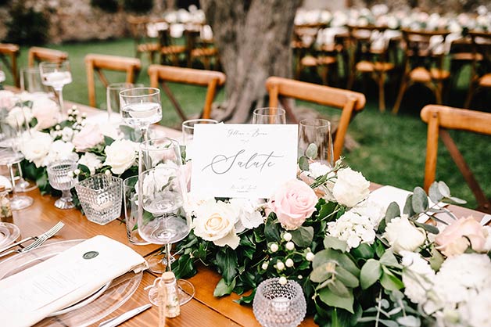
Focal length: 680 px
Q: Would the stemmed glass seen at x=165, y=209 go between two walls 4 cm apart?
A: Nope.
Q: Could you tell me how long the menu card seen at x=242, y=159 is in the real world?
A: 17.3 cm.
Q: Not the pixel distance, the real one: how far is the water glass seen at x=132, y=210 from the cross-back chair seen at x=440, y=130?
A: 77.2 cm.
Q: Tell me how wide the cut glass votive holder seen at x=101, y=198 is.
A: 7.8 cm.
